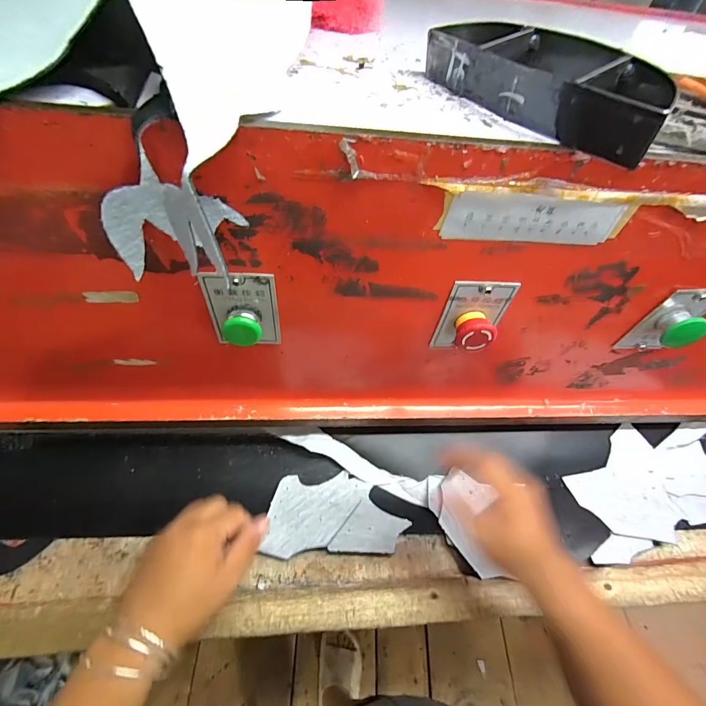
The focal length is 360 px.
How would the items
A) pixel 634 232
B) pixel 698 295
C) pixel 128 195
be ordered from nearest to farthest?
pixel 128 195 → pixel 634 232 → pixel 698 295

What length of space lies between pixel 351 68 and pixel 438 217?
14.9 cm

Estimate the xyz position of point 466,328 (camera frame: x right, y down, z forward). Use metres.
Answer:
(0.105, -0.022, 0.330)

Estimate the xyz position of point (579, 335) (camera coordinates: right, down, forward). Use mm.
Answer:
(240, -18, 380)

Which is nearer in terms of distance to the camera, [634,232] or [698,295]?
[634,232]

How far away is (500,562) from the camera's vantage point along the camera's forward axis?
0.298m

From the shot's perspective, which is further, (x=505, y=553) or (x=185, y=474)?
(x=185, y=474)

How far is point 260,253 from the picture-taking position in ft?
0.899

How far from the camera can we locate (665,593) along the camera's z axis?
402mm

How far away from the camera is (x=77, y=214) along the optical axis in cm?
24.2

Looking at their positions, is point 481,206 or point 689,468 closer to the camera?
point 481,206

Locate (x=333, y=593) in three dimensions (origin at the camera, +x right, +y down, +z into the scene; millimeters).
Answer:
(-21, 255, 380)

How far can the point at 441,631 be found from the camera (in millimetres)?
1089

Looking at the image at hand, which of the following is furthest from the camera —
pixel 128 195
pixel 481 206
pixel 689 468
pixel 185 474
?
pixel 689 468

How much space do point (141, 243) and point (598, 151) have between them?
0.297 metres

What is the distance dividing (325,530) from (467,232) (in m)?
0.368

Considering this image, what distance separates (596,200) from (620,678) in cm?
35.8

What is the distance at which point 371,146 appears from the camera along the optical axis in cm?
21.5

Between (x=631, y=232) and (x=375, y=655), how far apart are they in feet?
4.136

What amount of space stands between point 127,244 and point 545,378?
45.8cm

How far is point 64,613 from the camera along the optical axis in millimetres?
338

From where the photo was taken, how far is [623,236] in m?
0.281

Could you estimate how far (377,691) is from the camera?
1.014m
